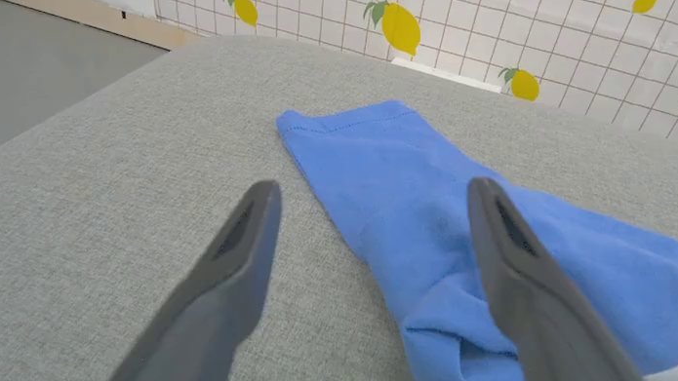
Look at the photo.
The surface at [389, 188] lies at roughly 11 in from the camera.
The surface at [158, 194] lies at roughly 11 in from the camera.
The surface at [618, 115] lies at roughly 34 in from the camera.
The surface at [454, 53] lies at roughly 36 in from the camera.
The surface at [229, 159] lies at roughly 12 in from the camera.
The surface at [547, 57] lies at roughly 33 in from the camera.
